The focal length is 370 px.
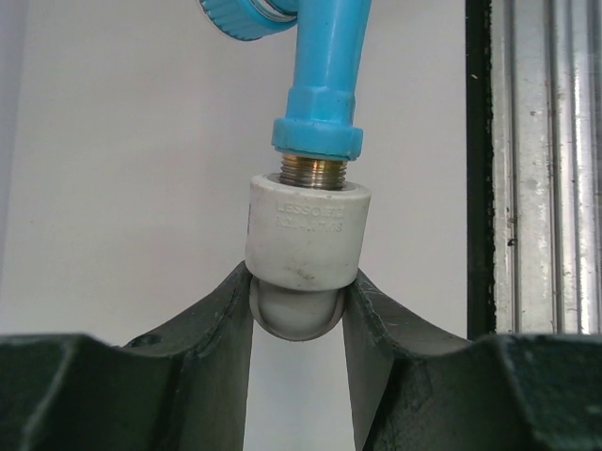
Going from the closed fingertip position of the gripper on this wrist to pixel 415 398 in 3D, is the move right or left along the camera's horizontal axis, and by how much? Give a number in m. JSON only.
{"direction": "right", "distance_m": 0.019}

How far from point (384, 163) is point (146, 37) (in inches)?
15.30

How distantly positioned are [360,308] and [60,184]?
23.72 inches

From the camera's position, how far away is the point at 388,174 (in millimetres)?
356

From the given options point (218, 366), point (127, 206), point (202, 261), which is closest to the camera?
point (218, 366)

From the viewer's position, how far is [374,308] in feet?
0.310

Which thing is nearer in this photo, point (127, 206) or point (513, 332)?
point (513, 332)

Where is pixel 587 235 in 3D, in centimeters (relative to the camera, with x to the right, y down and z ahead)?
(22.6, 0.7, 28.8)

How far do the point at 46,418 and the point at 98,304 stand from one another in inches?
21.35

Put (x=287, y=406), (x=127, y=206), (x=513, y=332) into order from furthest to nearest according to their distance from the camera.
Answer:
(x=127, y=206) → (x=287, y=406) → (x=513, y=332)

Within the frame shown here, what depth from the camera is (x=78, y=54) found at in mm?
561

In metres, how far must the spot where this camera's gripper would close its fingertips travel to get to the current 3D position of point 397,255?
0.217

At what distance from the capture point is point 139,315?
46.7 centimetres

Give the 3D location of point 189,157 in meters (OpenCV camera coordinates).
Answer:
(-0.142, -0.086, 0.455)

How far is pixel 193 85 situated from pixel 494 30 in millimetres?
340

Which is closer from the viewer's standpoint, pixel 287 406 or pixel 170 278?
pixel 287 406

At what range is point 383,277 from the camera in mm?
350

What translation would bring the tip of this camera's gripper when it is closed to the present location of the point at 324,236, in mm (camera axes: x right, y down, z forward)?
(8, -16, -48)

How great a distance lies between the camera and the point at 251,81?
1.403 feet

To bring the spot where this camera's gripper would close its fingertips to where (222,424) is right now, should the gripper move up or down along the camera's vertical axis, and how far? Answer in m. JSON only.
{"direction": "down", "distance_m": 0.026}

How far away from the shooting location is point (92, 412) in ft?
0.125

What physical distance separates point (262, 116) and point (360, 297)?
1.150 feet

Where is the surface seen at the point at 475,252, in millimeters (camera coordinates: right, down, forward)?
(152, 23, 323)

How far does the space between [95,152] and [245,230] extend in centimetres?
28.3

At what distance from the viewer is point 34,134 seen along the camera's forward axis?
0.590 m

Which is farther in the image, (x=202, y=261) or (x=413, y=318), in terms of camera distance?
(x=202, y=261)

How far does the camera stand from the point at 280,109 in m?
0.409
